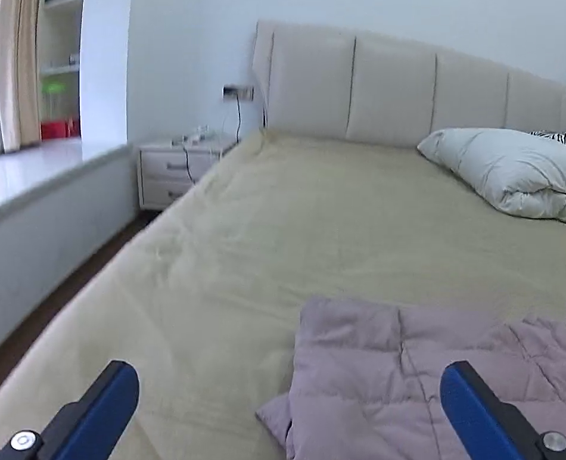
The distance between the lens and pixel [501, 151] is 42.3 in.
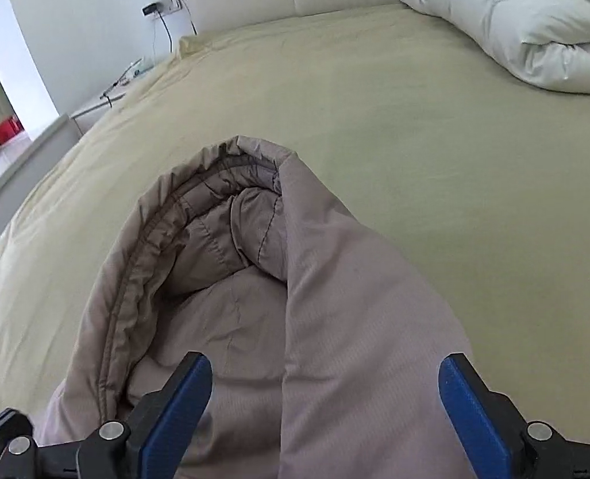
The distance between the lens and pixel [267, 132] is 17.7 in.
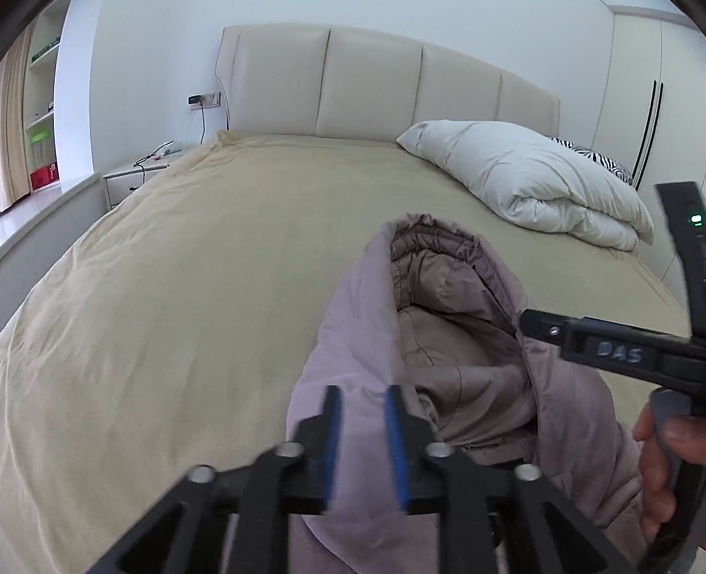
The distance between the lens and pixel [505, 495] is 2.1 in.
